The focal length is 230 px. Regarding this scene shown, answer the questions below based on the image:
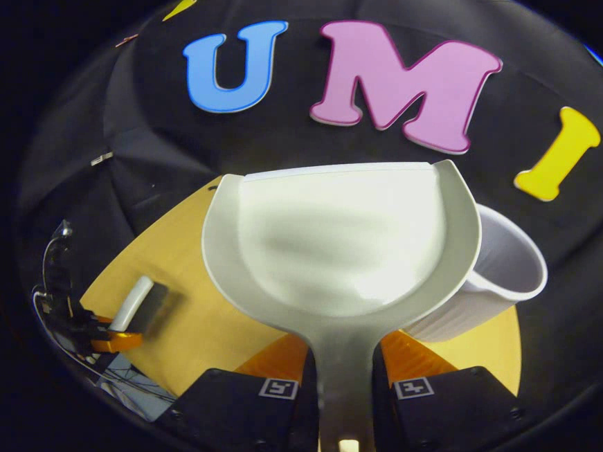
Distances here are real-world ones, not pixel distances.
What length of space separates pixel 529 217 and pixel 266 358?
51.3 centimetres

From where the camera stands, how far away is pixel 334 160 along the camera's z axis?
0.419 m

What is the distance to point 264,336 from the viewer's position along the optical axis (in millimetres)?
405

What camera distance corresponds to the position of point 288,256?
6.74 inches

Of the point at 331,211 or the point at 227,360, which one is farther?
the point at 227,360

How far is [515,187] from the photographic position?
0.831 feet

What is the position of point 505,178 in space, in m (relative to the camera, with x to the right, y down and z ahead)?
(0.353, -0.099, 0.257)

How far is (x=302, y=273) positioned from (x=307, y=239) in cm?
3.0

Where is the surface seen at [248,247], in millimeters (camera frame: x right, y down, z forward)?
(-45, 20, 180)

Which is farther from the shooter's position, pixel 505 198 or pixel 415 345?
pixel 505 198

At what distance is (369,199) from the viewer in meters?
0.165

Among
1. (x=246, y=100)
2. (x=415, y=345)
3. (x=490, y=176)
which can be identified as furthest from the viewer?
(x=246, y=100)

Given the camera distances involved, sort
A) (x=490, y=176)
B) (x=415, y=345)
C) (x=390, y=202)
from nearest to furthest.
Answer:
(x=415, y=345) → (x=390, y=202) → (x=490, y=176)

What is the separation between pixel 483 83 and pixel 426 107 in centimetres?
11.1

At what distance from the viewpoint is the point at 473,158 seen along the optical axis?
0.897ft

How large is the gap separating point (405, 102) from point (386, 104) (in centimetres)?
3.1

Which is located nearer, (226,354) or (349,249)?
(349,249)

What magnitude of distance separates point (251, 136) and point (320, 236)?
386mm

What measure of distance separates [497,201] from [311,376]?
449mm

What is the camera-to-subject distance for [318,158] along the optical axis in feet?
1.409

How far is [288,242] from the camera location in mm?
174

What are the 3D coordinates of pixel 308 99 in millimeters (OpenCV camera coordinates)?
(1, -252, 332)

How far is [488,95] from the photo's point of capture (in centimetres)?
17.6
